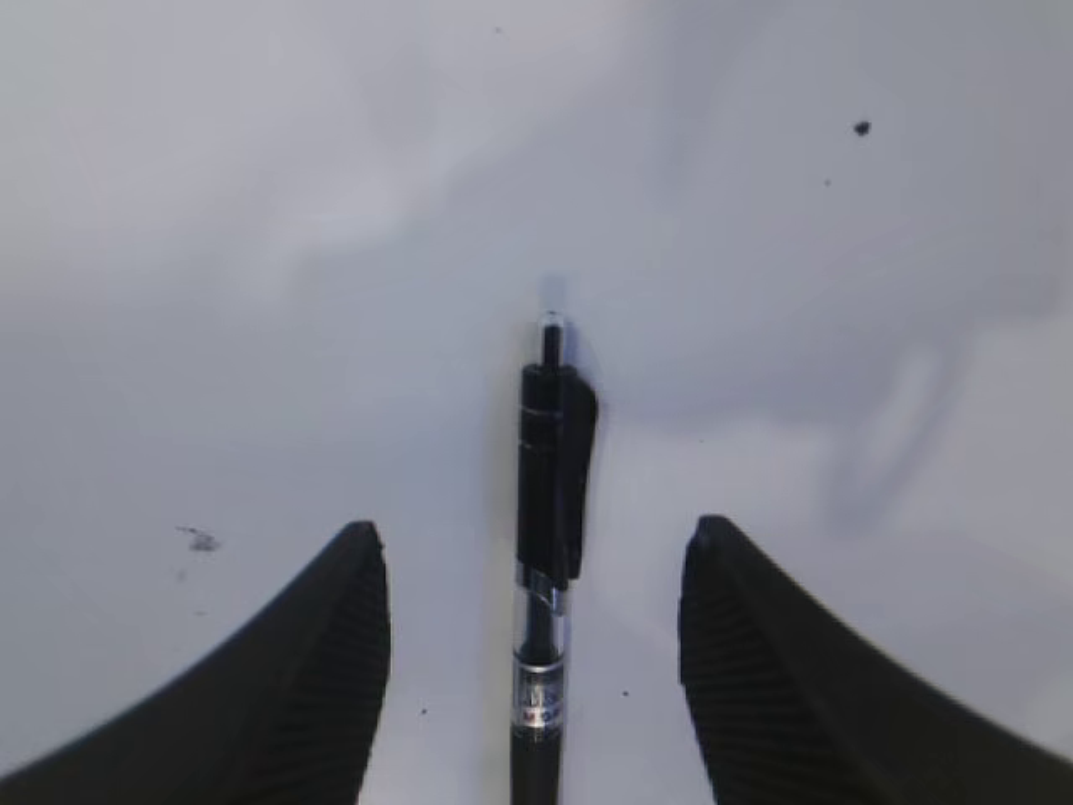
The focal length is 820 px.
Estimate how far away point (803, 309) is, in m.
0.174
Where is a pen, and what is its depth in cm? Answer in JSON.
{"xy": [550, 487], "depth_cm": 16.9}
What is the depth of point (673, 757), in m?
0.200
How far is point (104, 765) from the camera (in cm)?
6.4
